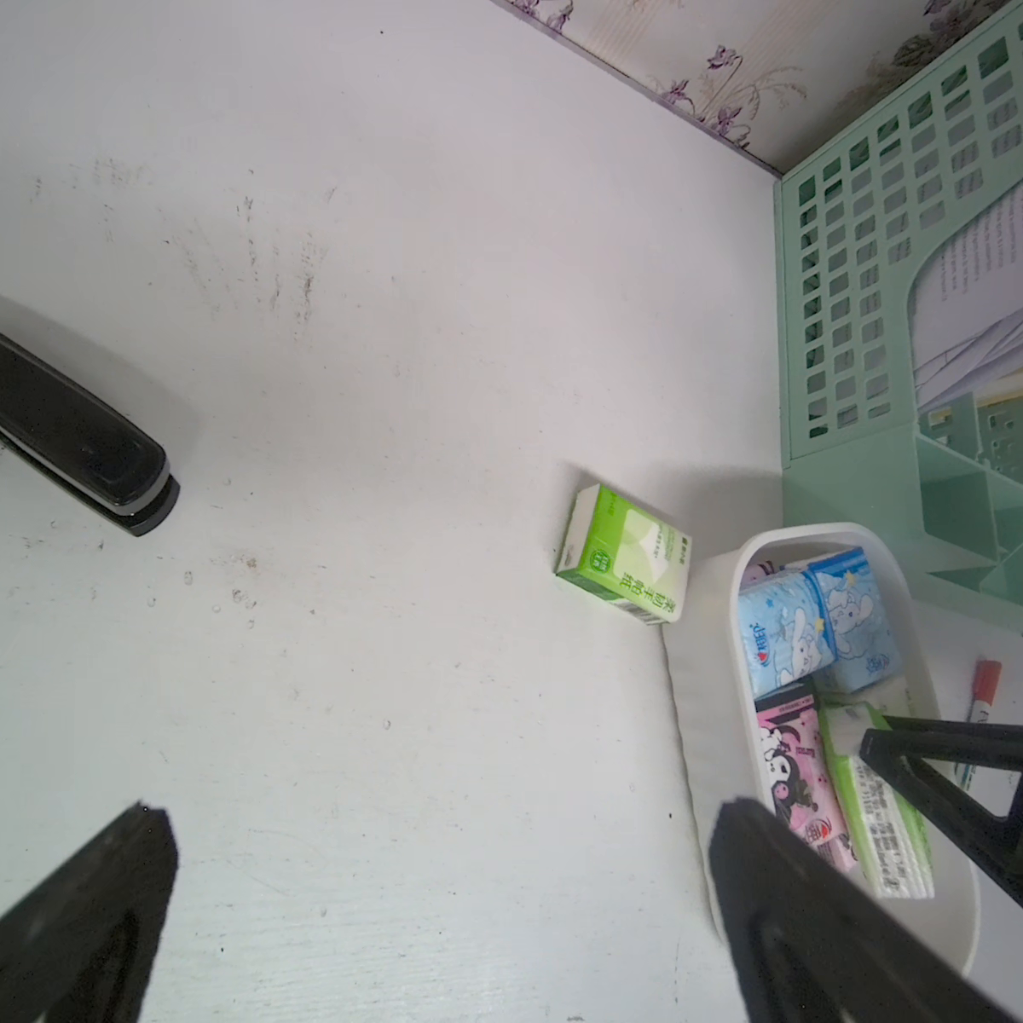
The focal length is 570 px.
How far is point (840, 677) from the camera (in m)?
0.339
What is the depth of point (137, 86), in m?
0.295
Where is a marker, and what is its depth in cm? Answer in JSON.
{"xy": [988, 669], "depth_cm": 49.4}
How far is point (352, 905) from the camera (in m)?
0.260
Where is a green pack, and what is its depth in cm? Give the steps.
Pixel: (624, 556)
Edges: (567, 524), (685, 586)
Apparent size = √((685 − 567)² + (586 − 524)²) = 133 px
Physical size ≈ 7.8 cm
Depth = focal length × physical size / apparent size = 570 × 7.8 / 133 = 33.4 cm
